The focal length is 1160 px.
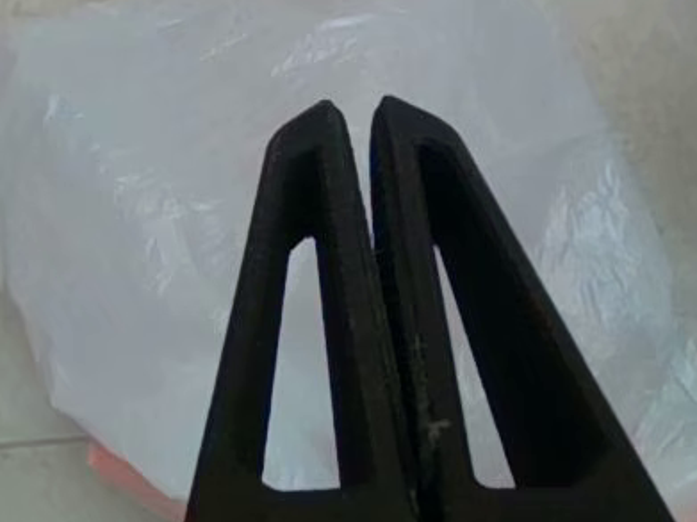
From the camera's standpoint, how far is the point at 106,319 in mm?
527

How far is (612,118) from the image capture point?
2.489ft

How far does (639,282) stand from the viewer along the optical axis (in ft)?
2.175

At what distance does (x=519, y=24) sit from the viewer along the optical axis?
69.0 cm

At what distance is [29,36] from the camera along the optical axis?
0.592m

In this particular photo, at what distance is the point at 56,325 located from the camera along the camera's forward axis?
53.4 cm

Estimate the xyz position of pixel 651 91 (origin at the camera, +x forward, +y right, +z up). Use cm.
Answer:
(76.7, 19.1, 11.0)

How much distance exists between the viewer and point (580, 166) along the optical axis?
0.662m

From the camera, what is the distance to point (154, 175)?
54.9 centimetres

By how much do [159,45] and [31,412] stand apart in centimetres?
23.4

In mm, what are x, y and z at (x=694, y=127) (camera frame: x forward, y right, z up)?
(763, 217, 87)

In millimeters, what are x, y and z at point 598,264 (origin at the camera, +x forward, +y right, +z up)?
(658, 133, -1)

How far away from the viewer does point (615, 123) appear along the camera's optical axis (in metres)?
0.757

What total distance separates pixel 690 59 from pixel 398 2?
23.5 centimetres
